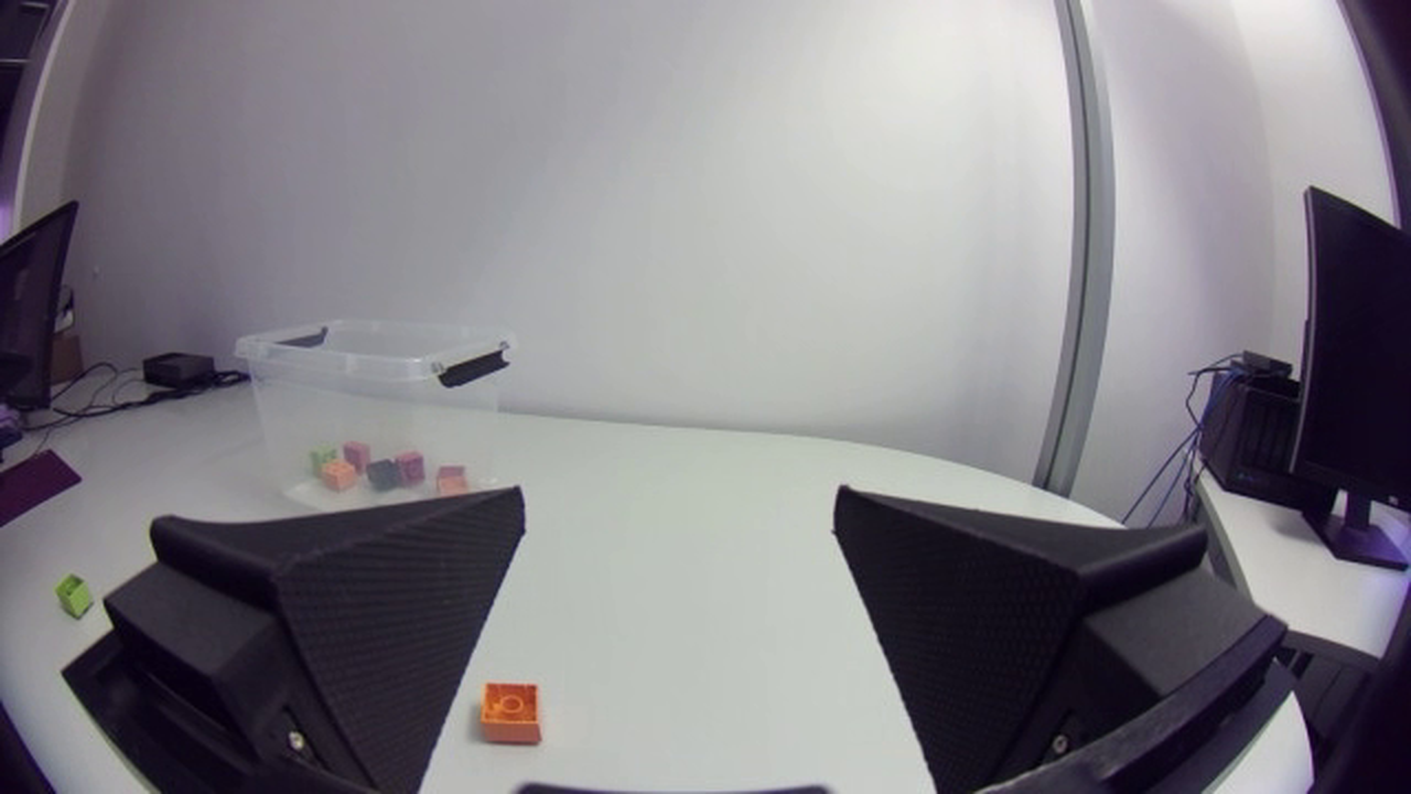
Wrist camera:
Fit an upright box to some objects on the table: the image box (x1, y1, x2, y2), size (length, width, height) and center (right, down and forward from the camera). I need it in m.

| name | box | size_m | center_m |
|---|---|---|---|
| orange cube | [481, 684, 542, 743] | [0.033, 0.031, 0.021] | [-0.107, 0.183, 0.227] |

